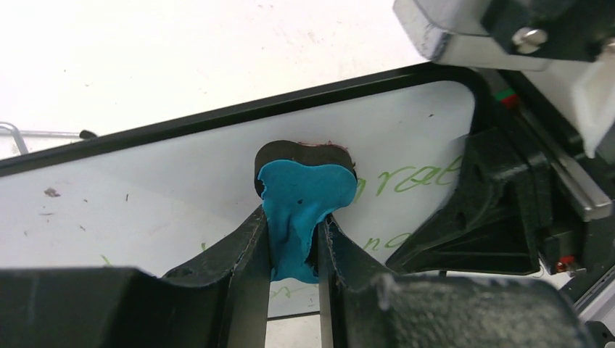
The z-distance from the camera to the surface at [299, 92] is 10.9 cm.
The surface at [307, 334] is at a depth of 31.2 cm.
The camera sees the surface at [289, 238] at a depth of 12.7 cm.
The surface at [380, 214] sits 16.0 cm from the camera.
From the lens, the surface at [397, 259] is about 18.7 cm away.
